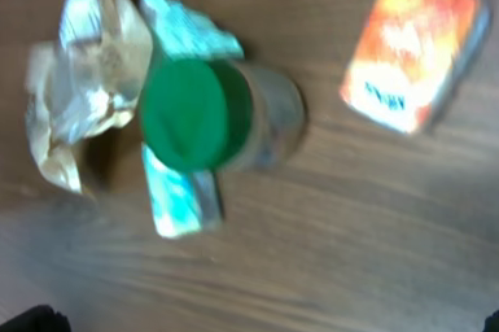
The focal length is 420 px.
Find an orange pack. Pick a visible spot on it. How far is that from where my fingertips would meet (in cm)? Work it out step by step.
Where the fingertips would meet: at (281, 330), depth ≈ 9.5 cm
Orange pack: at (429, 16), depth ≈ 21.0 cm
Ahead = object depth - fingertip depth = 21.0 - 9.5 = 11.5 cm
Right of the fingertips ≈ 7.4 cm
Down from the fingertips ≈ -11.5 cm
Distance = √(ahead² + right² + down²) = √(11.5² + 7.4² + (-11.5)²) = 17.9 cm
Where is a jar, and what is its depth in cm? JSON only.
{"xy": [222, 106], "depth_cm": 21.7}
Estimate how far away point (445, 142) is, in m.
0.239
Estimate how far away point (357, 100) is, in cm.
23.7
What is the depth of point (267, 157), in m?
0.263
